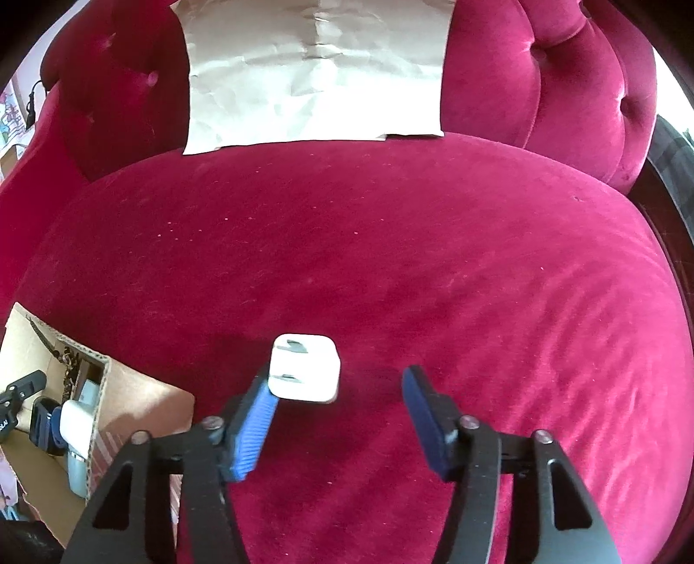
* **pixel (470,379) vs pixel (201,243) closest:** Pixel (470,379)
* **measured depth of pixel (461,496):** 0.05 m
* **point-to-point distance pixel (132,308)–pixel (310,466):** 0.17 m
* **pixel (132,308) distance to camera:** 0.15 m
